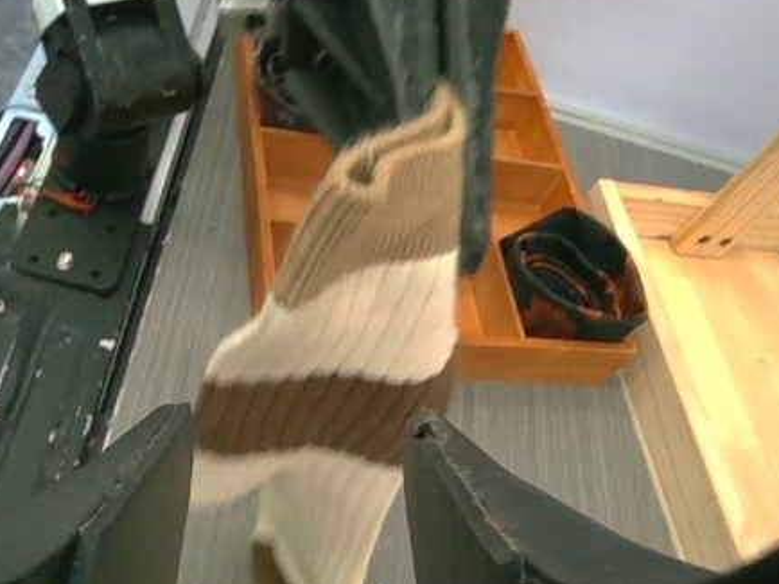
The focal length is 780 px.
Q1. How much do the fingers need to go left or right to get in line with the tan-and-brown sock?
A1. right by 0.7 centimetres

Q2. In the approach direction, what's the distance between the fingertips and the tan-and-brown sock?
A2. 0.5 centimetres

